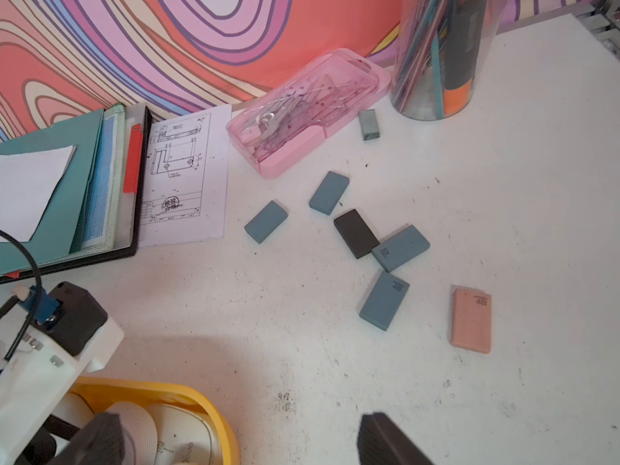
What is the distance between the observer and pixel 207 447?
0.23 metres

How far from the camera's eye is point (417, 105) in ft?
1.36

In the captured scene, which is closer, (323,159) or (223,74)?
(323,159)

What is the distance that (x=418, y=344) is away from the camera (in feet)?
0.98

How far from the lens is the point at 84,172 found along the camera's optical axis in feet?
1.30

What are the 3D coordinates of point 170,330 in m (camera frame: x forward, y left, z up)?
(0.316, 0.148, -0.097)

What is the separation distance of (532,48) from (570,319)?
1.058 ft

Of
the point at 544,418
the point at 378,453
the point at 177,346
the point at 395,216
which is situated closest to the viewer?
the point at 378,453

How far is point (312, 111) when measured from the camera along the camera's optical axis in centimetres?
43.6

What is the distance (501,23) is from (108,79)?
22.09 inches

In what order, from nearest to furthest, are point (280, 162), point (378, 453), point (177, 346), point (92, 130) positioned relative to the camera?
1. point (378, 453)
2. point (177, 346)
3. point (280, 162)
4. point (92, 130)

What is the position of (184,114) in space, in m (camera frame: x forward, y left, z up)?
(0.496, 0.204, 0.177)

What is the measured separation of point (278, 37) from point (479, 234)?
337mm

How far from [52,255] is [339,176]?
35.2 cm

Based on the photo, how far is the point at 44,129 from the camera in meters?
0.45

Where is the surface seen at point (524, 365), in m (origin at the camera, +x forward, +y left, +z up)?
(0.286, -0.164, -0.098)

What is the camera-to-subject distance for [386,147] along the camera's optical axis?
16.17 inches

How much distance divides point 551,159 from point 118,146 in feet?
1.70

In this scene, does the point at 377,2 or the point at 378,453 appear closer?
the point at 378,453

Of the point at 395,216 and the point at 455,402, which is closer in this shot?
the point at 455,402

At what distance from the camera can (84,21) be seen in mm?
374

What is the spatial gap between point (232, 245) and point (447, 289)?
0.22 meters

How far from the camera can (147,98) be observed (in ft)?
1.53
